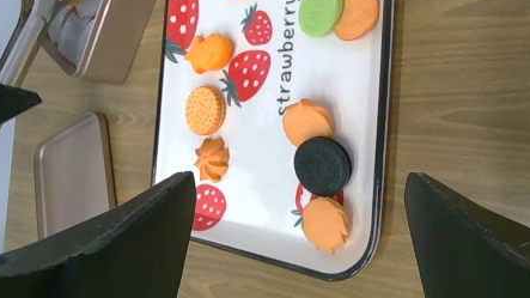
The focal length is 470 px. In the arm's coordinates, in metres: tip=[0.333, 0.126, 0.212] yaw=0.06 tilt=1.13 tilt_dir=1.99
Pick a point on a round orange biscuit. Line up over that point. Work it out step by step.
Round orange biscuit: pixel (206, 109)
Spot straight below the gripper: (484, 162)
Error right in the image ≈ -0.251 m
Error up in the image ≈ 0.054 m
Image right, in the arm's axes = (cos(yaw), sin(yaw)) = (cos(0.06), sin(0.06)) = (0.998, 0.060)
Image up, in the arm's axes = (-sin(yaw), cos(yaw)) = (-0.060, 0.998)
Move = error right × image right + error up × image up = -0.251 × (0.998, 0.060) + 0.054 × (-0.060, 0.998) = (-0.254, 0.039) m
Goal = tip + move = (0.333, 0.126) + (-0.254, 0.039) = (0.079, 0.165) m
Length of the move = √((-0.254)² + 0.039²) = 0.257 m
Lined up already (within 0.02 m)? 0.257 ≥ 0.02, so no
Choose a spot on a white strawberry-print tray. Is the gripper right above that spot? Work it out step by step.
White strawberry-print tray: pixel (249, 213)
Spot straight below the gripper: (484, 162)
Error right in the image ≈ -0.206 m
Error up in the image ≈ -0.043 m
Image right, in the arm's axes = (cos(yaw), sin(yaw)) = (cos(0.06), sin(0.06)) = (0.998, 0.060)
Image up, in the arm's axes = (-sin(yaw), cos(yaw)) = (-0.060, 0.998)
Move = error right × image right + error up × image up = -0.206 × (0.998, 0.060) + (-0.043) × (-0.060, 0.998) = (-0.203, -0.055) m
Goal = tip + move = (0.333, 0.126) + (-0.203, -0.055) = (0.130, 0.071) m
Length of the move = √((-0.203)² + (-0.055)²) = 0.210 m
Lined up (within 0.02 m)? 0.210 ≥ 0.02, so no
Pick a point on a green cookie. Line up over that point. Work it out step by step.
Green cookie: pixel (321, 10)
Spot straight below the gripper: (484, 162)
Error right in the image ≈ -0.116 m
Error up in the image ≈ 0.123 m
Image right, in the arm's axes = (cos(yaw), sin(yaw)) = (cos(0.06), sin(0.06)) = (0.998, 0.060)
Image up, in the arm's axes = (-sin(yaw), cos(yaw)) = (-0.060, 0.998)
Move = error right × image right + error up × image up = -0.116 × (0.998, 0.060) + 0.123 × (-0.060, 0.998) = (-0.123, 0.116) m
Goal = tip + move = (0.333, 0.126) + (-0.123, 0.116) = (0.210, 0.242) m
Length of the move = √((-0.123)² + 0.116²) = 0.169 m
Lined up already (within 0.02 m)? 0.169 ≥ 0.02, so no
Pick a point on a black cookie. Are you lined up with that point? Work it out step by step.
Black cookie: pixel (323, 163)
Spot straight below the gripper: (484, 162)
Error right in the image ≈ -0.110 m
Error up in the image ≈ 0.001 m
Image right, in the arm's axes = (cos(yaw), sin(yaw)) = (cos(0.06), sin(0.06)) = (0.998, 0.060)
Image up, in the arm's axes = (-sin(yaw), cos(yaw)) = (-0.060, 0.998)
Move = error right × image right + error up × image up = -0.110 × (0.998, 0.060) + 0.001 × (-0.060, 0.998) = (-0.110, -0.006) m
Goal = tip + move = (0.333, 0.126) + (-0.110, -0.006) = (0.223, 0.120) m
Length of the move = √((-0.110)² + (-0.006)²) = 0.110 m
Lined up (within 0.02 m)? 0.110 ≥ 0.02, so no
